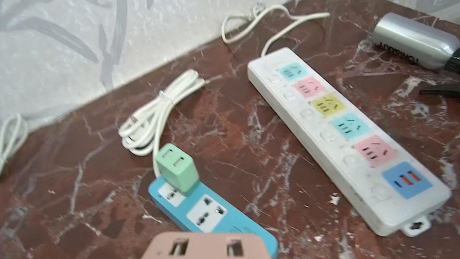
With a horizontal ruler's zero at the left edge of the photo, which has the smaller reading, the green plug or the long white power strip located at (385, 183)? the green plug
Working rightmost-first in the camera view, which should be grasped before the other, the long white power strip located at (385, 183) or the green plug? the long white power strip
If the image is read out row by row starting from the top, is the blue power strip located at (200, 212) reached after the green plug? yes
